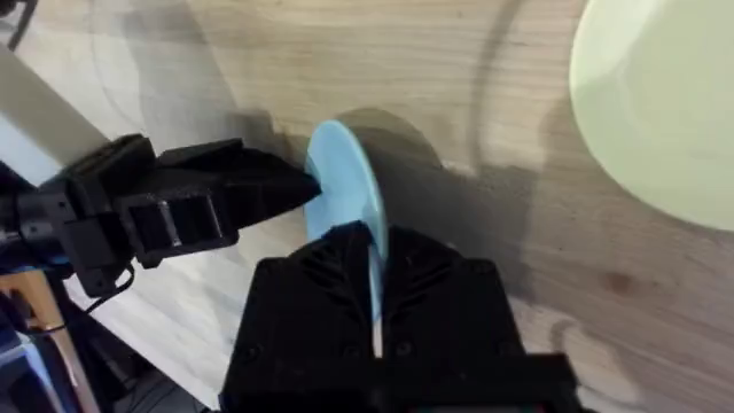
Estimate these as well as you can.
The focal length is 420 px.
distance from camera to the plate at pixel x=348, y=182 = 0.217 meters
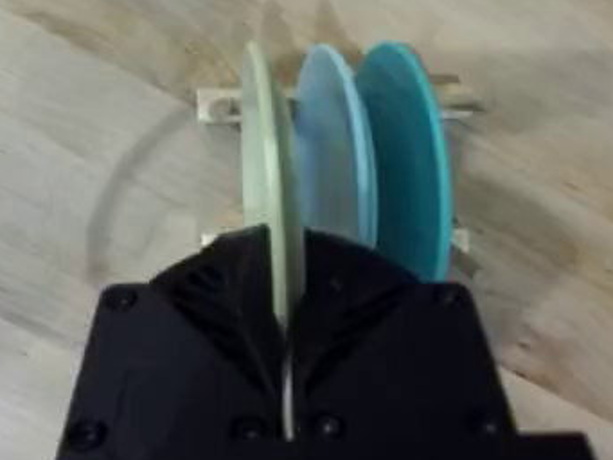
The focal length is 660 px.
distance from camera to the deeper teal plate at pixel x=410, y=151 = 0.219 meters
